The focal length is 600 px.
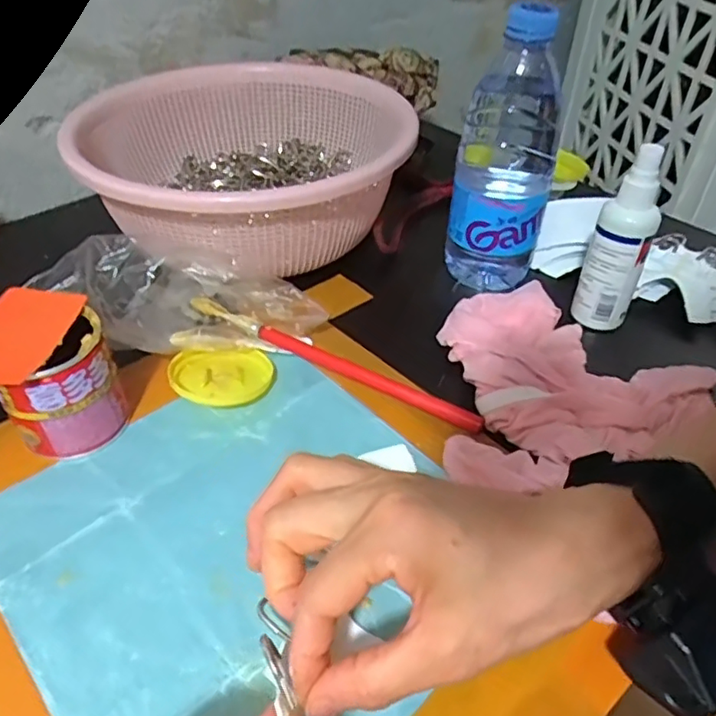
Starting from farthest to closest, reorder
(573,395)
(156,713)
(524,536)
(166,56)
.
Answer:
(166,56), (573,395), (156,713), (524,536)

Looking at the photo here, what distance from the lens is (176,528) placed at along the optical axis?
32.1 cm

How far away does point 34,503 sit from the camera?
1.089 ft

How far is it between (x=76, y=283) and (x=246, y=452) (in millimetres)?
153

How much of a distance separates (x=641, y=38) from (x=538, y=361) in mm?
613

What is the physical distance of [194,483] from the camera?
34.5cm

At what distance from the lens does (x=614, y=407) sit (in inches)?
14.64

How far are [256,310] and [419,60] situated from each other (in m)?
0.403

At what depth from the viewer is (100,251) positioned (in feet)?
1.317

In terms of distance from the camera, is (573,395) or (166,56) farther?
(166,56)

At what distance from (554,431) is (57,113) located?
514 millimetres

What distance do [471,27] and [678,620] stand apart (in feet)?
2.803

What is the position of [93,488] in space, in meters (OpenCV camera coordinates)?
(-0.152, 0.075, 0.341)

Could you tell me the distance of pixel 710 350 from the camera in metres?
0.455

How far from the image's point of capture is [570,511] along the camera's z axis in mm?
240

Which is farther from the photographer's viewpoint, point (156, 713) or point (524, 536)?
point (156, 713)

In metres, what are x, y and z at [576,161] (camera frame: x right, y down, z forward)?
(0.228, -0.205, 0.629)

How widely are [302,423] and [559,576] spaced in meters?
0.198

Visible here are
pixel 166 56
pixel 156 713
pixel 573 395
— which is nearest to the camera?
pixel 156 713

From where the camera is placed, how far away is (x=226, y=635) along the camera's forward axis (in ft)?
0.921

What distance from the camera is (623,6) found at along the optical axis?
79.7cm

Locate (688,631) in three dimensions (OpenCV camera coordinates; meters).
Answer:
(0.130, 0.108, 0.236)

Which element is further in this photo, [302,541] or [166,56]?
[166,56]
